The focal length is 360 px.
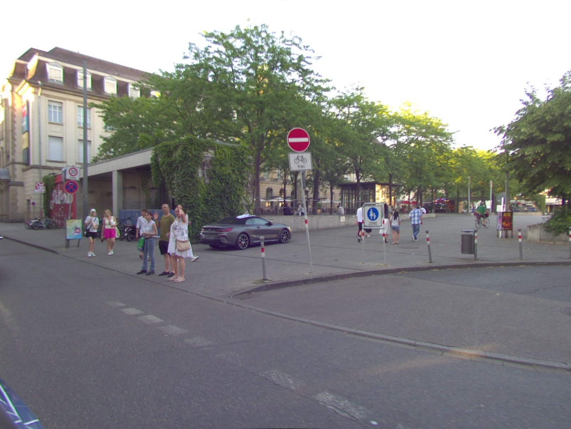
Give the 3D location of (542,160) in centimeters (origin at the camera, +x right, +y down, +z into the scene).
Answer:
(1071, -218, 1485)

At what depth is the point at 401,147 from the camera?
35084 millimetres

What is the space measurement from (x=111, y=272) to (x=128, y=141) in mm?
23794

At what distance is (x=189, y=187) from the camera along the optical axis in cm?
1718

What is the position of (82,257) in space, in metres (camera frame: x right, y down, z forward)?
(-7.73, 1.61, 13.54)

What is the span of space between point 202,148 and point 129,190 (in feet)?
32.6

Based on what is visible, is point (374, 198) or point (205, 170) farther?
point (374, 198)

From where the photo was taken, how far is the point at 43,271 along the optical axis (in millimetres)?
10048

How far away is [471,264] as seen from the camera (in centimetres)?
1027

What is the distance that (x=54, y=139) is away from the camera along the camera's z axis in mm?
46874

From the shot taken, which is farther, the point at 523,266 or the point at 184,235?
the point at 523,266

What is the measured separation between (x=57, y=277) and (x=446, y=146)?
134ft

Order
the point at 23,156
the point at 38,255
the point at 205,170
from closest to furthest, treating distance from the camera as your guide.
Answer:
the point at 38,255 < the point at 205,170 < the point at 23,156

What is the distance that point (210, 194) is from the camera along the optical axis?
17852 millimetres

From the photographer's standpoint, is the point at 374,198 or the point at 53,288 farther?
the point at 374,198

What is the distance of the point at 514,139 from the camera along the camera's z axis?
18161 mm

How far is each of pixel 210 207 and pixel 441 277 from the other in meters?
11.9

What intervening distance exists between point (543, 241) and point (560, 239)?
619mm

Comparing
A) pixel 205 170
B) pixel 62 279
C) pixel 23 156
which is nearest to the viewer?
pixel 62 279

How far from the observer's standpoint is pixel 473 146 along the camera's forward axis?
139ft

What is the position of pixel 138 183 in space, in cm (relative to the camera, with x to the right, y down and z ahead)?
(-1039, -211, 2520)

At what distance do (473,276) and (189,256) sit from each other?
6.94 meters

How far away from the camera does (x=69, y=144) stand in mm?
47760
